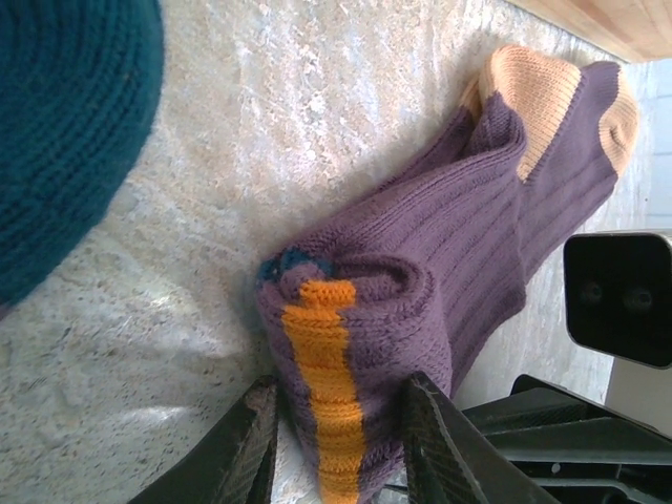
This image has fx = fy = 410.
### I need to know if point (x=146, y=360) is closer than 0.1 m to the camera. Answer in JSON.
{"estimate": true}

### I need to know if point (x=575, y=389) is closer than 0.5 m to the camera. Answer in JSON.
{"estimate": true}

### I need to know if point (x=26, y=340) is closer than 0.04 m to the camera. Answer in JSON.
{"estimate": false}

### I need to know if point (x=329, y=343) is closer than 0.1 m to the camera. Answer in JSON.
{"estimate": true}

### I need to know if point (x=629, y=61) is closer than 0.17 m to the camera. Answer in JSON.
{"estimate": false}

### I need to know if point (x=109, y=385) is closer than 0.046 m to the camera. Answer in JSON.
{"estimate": false}

